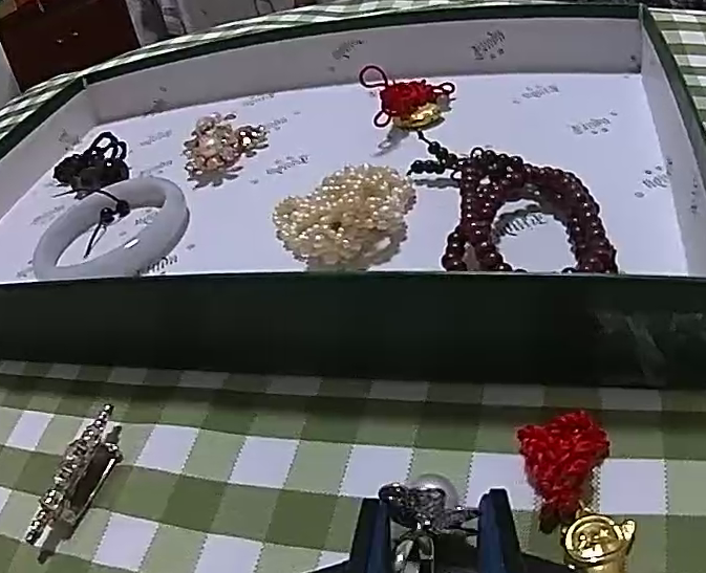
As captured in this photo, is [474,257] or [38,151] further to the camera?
[38,151]

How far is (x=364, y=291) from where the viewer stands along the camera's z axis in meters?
0.142

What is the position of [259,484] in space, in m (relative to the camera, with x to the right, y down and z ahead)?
(-0.023, 0.046, 0.147)

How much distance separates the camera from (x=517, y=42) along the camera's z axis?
0.292m

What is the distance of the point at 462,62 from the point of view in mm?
307

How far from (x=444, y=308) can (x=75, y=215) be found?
0.194m

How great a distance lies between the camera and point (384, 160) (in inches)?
9.96

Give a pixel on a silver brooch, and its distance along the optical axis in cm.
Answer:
(79, 481), 15.3 cm

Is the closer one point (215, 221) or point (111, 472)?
point (111, 472)

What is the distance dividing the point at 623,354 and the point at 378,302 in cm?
5.7

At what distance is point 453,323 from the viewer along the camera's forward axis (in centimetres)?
14.3

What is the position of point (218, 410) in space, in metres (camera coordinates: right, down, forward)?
(-0.037, 0.033, 0.169)

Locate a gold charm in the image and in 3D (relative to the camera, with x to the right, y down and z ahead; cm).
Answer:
[572, 481], at (4.4, 3.9, 12.0)

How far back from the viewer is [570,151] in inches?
9.11

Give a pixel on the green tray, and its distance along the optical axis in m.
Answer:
(294,334), 0.160 m

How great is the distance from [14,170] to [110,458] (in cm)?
23.5

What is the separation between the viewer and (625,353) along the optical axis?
135mm

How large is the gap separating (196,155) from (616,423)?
0.716 ft

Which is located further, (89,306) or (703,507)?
(89,306)

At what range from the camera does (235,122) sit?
0.321 meters
